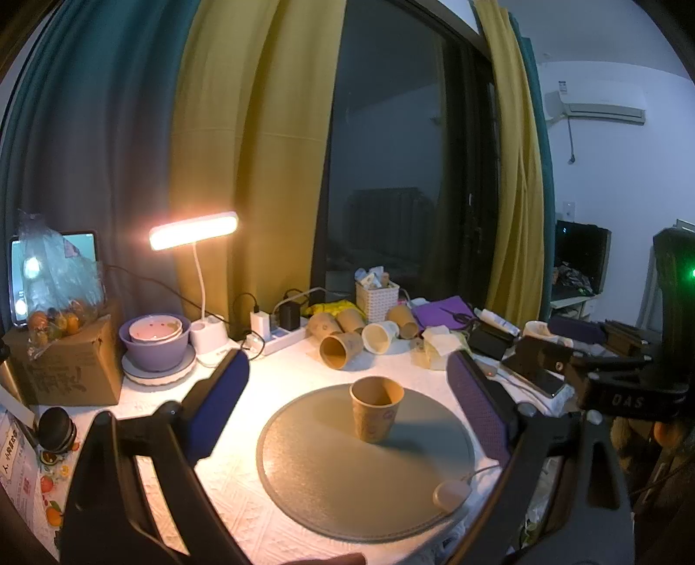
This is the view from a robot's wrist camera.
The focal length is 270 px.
Can you tell how far the spot at pixel (x=537, y=199) is from the camera? No need to be exact. Answer: Around 105 cm
how far is the spot at pixel (x=453, y=275) from the spot at pixel (x=307, y=456) in real life
No need to be exact. Answer: Around 118 cm
What's the camera's distance to the spot at pixel (x=307, y=456)? No need to be exact. Answer: Around 31 cm
